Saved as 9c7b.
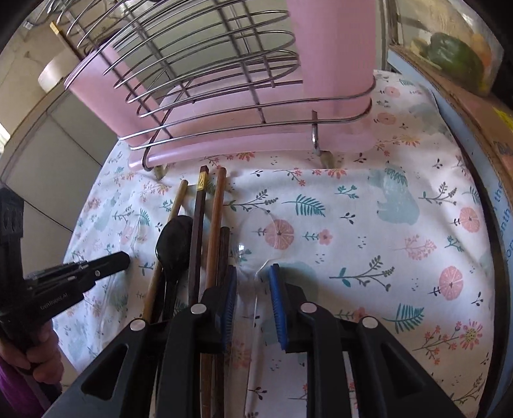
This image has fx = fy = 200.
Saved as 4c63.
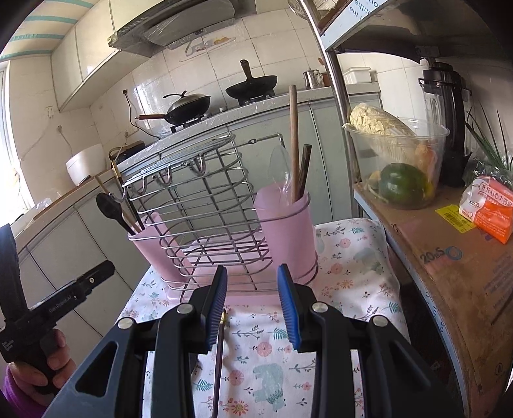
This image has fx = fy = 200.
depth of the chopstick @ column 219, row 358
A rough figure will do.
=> Depth: 211 millimetres.
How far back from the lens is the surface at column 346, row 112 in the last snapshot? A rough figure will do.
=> It's about 409 millimetres away.
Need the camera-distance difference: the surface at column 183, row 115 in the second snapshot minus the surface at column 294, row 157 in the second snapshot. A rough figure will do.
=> Close to 887 millimetres.
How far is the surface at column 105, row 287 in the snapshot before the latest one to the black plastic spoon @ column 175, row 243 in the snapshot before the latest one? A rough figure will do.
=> Close to 117 millimetres.
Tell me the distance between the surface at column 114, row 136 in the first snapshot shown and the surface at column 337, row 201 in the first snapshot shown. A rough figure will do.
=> My estimate is 1142 millimetres.
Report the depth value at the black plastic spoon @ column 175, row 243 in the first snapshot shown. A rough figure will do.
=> I'd estimate 147 millimetres.
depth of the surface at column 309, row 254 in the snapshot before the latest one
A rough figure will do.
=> The depth is 129 millimetres.
